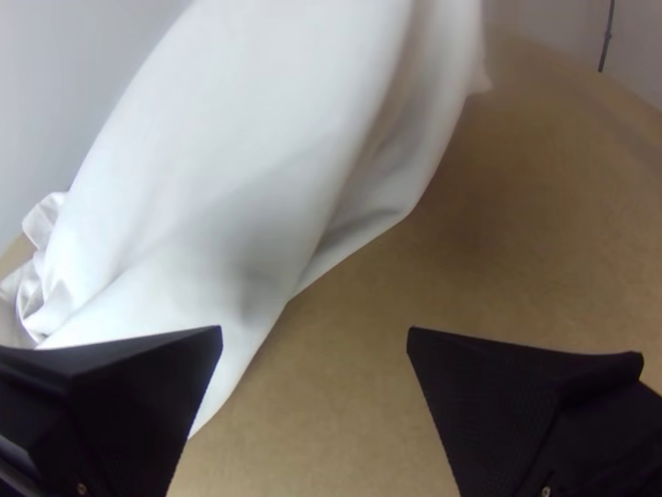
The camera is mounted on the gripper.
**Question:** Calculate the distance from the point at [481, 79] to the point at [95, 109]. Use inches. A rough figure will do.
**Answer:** 22

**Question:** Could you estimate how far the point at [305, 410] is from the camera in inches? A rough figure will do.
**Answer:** 6

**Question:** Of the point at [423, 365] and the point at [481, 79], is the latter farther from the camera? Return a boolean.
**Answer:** true

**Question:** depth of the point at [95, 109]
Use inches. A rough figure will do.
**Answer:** 14

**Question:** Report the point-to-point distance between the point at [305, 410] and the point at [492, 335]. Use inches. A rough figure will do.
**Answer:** 4

